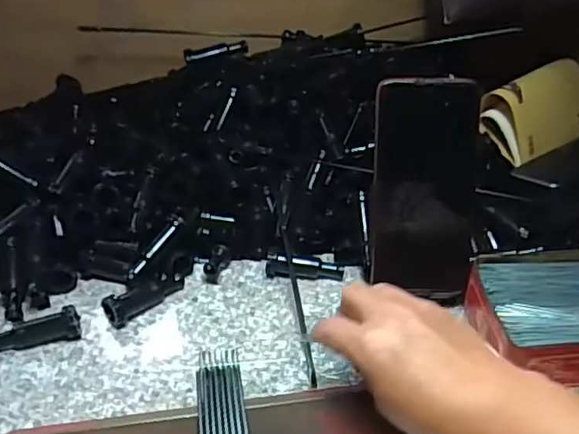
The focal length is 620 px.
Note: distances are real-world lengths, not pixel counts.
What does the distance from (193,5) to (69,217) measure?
0.289 metres

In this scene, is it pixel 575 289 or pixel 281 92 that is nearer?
pixel 575 289

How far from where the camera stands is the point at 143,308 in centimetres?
51.0

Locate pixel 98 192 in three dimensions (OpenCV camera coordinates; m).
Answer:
(-0.164, -0.021, 0.546)

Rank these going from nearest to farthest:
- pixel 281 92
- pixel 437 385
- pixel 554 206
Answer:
pixel 437 385, pixel 554 206, pixel 281 92

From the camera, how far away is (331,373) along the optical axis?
17.61 inches

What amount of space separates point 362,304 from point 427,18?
1.427 ft

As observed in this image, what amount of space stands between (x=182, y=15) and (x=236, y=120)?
15.7 centimetres

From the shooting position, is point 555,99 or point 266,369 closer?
point 266,369

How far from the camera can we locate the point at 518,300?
470 millimetres

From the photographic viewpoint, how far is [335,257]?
21.99 inches

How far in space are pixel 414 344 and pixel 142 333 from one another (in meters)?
0.245

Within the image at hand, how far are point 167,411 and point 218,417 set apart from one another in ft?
0.188

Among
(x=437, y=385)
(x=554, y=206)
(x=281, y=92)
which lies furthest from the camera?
(x=281, y=92)

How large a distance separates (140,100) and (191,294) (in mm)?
251

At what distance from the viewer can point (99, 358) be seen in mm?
470

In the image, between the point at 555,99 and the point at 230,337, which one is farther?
the point at 555,99

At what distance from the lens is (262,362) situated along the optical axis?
0.466 meters

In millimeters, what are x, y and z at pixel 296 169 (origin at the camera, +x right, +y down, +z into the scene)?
(7, -44, 593)

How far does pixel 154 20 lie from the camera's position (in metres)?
0.699

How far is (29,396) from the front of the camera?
1.457 feet

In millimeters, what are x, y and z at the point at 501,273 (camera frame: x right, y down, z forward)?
(171, 45, 489)

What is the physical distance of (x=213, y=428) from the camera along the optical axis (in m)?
0.384
